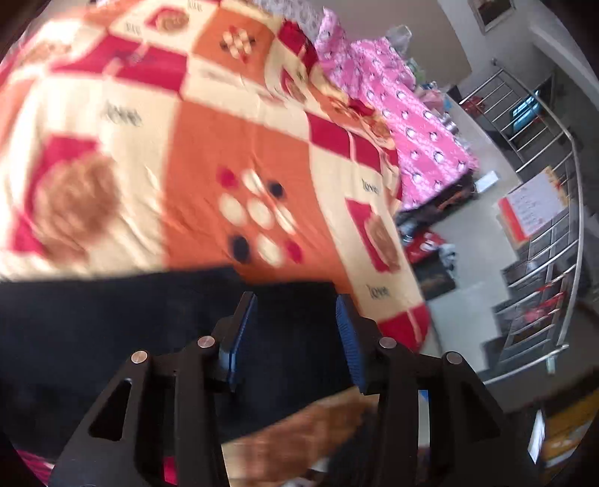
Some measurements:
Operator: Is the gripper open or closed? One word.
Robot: Open
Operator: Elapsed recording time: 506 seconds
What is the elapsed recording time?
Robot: The elapsed recording time is 506 seconds.
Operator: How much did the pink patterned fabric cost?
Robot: I can't tell its cost from the photo.
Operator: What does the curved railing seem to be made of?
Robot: Shiny metal
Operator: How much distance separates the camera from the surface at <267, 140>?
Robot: About 349 mm.
